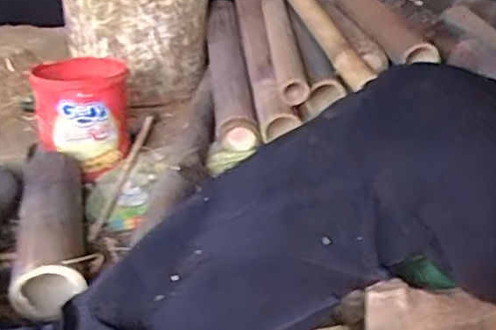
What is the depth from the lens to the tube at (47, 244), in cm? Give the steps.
Opposite edges: (65, 153), (44, 321)
Physical span parallel to the image plane ~ 20.5 cm
Span in pixels = sqrt((65 - 44)**2 + (321 - 153)**2) = 169 px
Focal length ~ 600 px
Distance = focal length * physical span / span in pixels = 600 * 20.5 / 169 = 72.8 cm
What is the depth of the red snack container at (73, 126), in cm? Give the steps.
Opposite edges: (90, 56), (90, 181)
Physical span parallel to the image plane ~ 19.1 cm
Span in pixels = 181 - 56 = 125 px
Distance = focal length * physical span / span in pixels = 600 * 19.1 / 125 = 91.7 cm
